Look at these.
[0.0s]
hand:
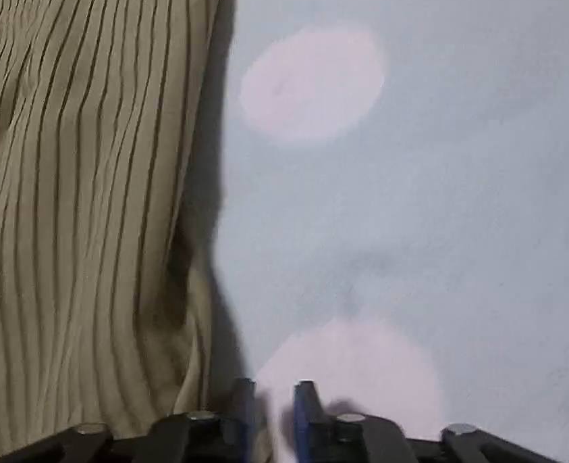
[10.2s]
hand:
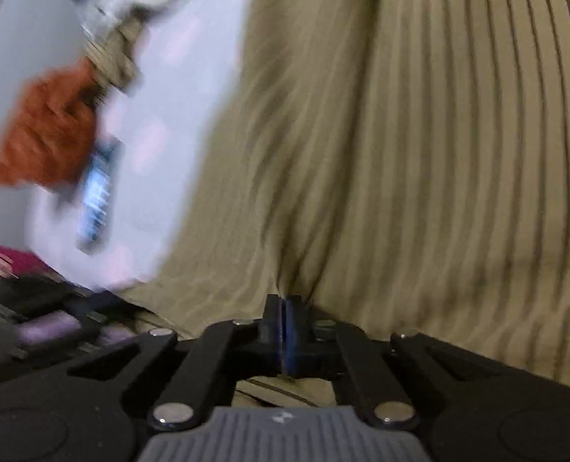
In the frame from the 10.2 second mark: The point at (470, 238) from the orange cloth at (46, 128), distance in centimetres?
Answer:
Close to 68.5 centimetres.
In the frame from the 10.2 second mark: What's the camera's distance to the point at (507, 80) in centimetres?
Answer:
13.5 centimetres.
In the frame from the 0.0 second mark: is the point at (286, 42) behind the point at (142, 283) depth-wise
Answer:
yes
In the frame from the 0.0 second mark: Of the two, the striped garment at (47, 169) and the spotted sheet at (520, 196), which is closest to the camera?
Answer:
Closer: the spotted sheet
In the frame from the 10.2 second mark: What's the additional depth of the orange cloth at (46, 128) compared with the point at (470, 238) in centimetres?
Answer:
Around 42.2 centimetres, I think.
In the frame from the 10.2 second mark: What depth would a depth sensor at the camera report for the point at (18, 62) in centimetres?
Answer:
Estimated at 134.8 centimetres.
